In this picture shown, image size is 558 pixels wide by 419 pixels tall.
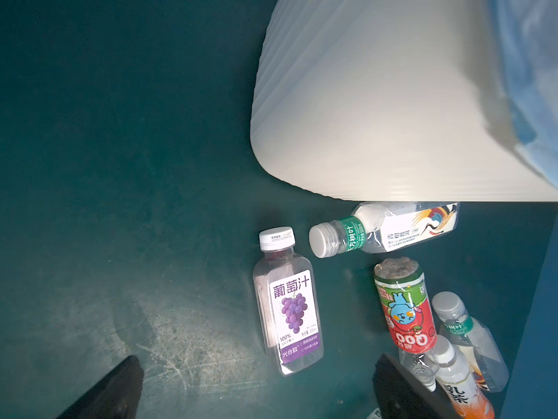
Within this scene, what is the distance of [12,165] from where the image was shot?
180mm

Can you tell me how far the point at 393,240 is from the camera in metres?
0.303

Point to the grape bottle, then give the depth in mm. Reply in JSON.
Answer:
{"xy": [291, 311], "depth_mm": 262}

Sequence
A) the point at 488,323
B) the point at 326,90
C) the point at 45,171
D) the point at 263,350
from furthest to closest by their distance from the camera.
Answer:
the point at 488,323 → the point at 263,350 → the point at 45,171 → the point at 326,90

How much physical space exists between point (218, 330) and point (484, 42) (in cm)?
28.9

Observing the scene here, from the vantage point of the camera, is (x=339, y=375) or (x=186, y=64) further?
(x=339, y=375)

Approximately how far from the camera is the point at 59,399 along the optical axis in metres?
0.194

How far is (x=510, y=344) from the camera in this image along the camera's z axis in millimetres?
567

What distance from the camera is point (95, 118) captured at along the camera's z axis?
207mm

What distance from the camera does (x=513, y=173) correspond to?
0.399 ft

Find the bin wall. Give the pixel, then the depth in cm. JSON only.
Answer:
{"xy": [380, 108], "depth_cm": 12.1}

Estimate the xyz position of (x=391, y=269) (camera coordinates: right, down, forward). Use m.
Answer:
(0.154, 0.079, 0.339)

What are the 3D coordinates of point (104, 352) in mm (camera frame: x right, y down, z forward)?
(-173, 132, 210)

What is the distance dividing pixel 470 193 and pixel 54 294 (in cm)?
33.9

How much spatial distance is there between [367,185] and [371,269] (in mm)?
210

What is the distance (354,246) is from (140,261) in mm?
245

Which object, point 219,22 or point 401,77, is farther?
point 219,22

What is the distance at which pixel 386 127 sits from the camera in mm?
127

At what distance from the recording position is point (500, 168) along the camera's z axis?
0.121 m
